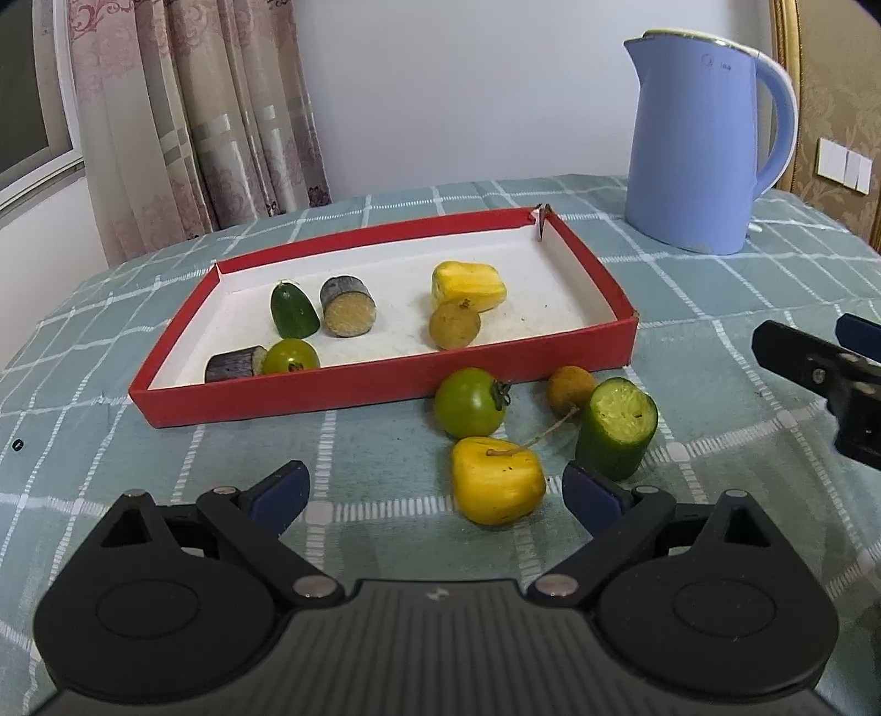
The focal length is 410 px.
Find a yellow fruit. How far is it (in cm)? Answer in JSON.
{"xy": [494, 488], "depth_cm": 15.8}
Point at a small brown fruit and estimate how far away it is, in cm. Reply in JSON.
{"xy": [454, 324], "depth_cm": 24.3}
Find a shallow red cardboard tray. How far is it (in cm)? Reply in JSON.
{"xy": [601, 346], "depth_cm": 21.4}
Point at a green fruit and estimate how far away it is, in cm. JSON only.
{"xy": [295, 319], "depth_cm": 27.2}
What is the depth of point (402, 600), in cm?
5.8
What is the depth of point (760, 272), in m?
0.312
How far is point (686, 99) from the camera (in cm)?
27.3
